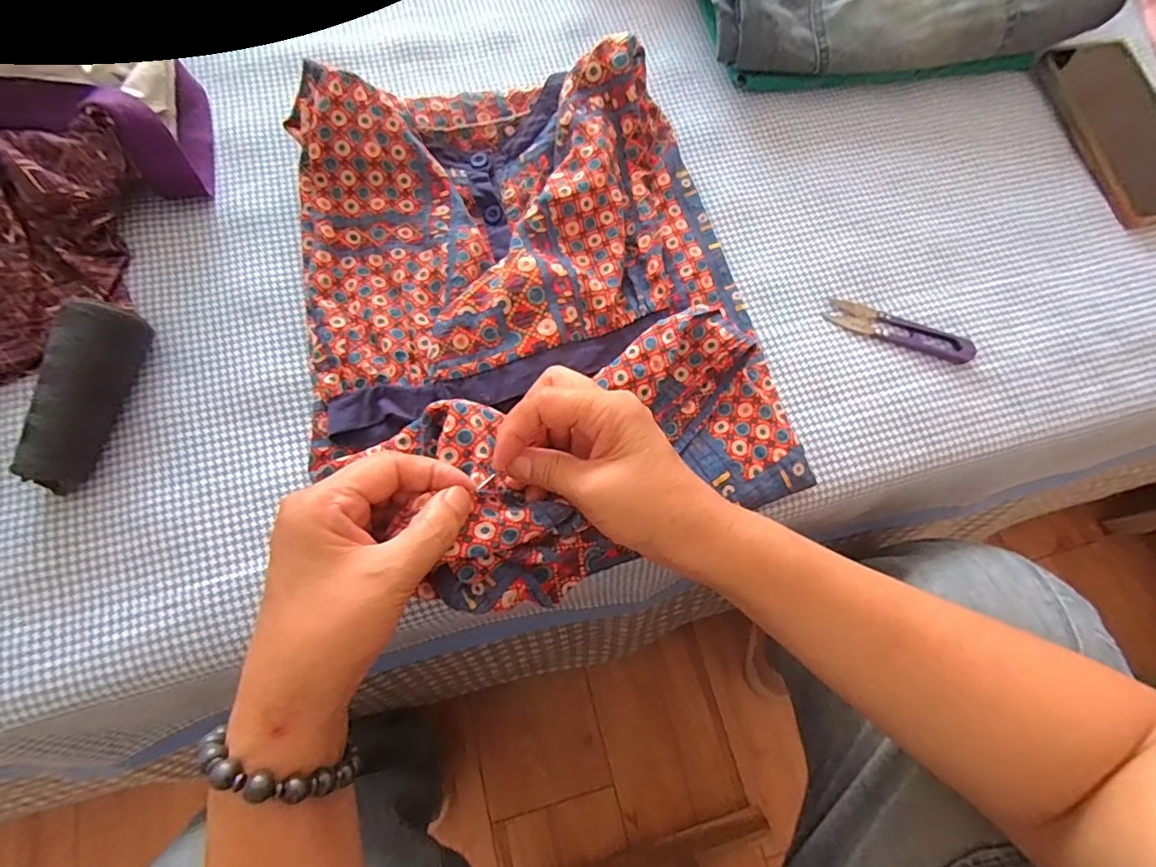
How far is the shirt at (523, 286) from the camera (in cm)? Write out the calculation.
Edge pixels: (554, 75), (554, 606)
Actual size ≈ 33.5 cm
Size in pixels = 606 − 75 = 531 px
Focal length ≈ 540 px
Distance = focal length × actual size / size in pixels = 540 × 33.5 / 531 = 34.1 cm
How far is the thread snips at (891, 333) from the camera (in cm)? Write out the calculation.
Edge pixels: (829, 308), (975, 356)
Actual size ≈ 10.9 cm
Size in pixels = √((975 − 829)² + (356 − 308)²) = 154 px
Distance = focal length × actual size / size in pixels = 540 × 10.9 / 154 = 38.2 cm
